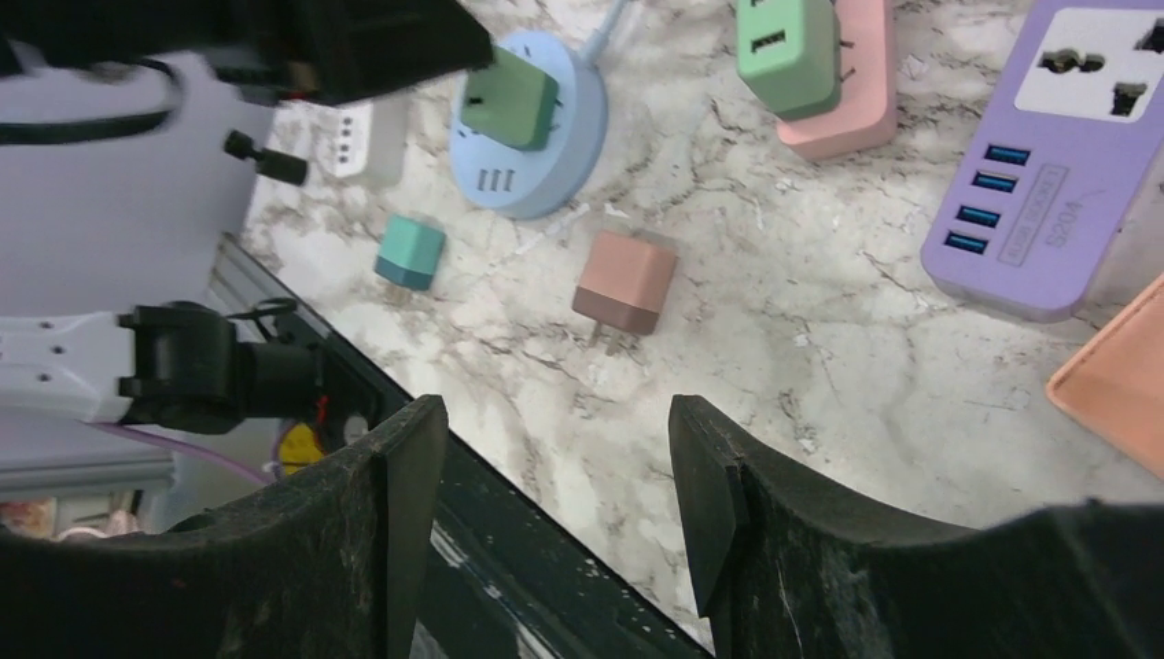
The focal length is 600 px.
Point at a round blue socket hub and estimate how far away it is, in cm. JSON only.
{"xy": [515, 181], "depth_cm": 34.8}
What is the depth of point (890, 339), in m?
0.24
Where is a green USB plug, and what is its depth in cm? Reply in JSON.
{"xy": [511, 89], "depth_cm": 30.6}
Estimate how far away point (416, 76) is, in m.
0.23
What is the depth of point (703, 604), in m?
0.11
